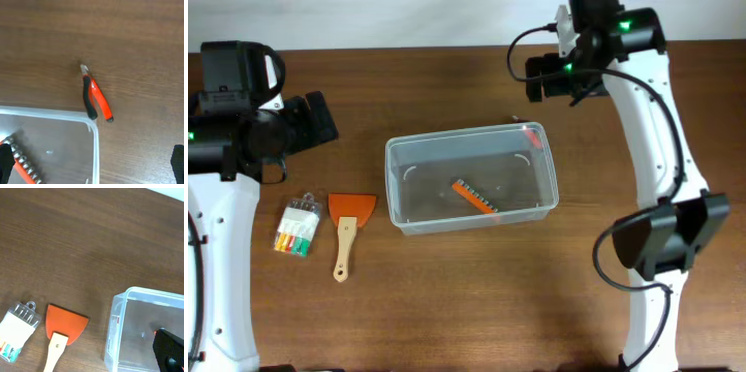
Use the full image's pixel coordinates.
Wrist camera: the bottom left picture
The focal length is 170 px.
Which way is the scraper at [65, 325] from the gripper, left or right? left
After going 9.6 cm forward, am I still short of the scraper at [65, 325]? yes
